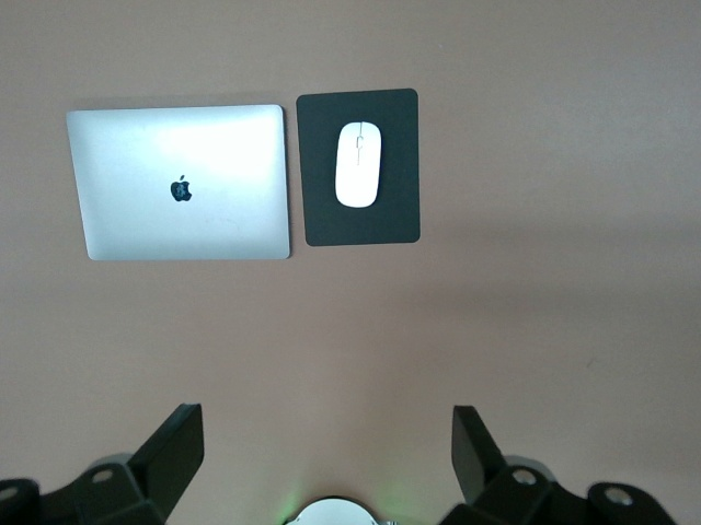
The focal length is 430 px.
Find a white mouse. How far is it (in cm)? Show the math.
Pixel: (358, 139)
Endpoints: (356, 207), (360, 122)
Size in pixels = √((360 - 356)² + (207 - 122)²) = 85 px
Actual size ≈ 11.3 cm
Depth = focal length · actual size / size in pixels = 430 · 11.3 / 85 = 57.2 cm
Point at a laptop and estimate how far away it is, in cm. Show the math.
Pixel: (179, 183)
Endpoints: (76, 187), (286, 181)
Size in pixels = √((286 - 76)² + (187 - 181)²) = 210 px
Actual size ≈ 30.5 cm
Depth = focal length · actual size / size in pixels = 430 · 30.5 / 210 = 62.5 cm
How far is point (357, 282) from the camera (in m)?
0.624
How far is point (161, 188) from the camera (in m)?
0.600
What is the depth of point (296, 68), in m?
0.563
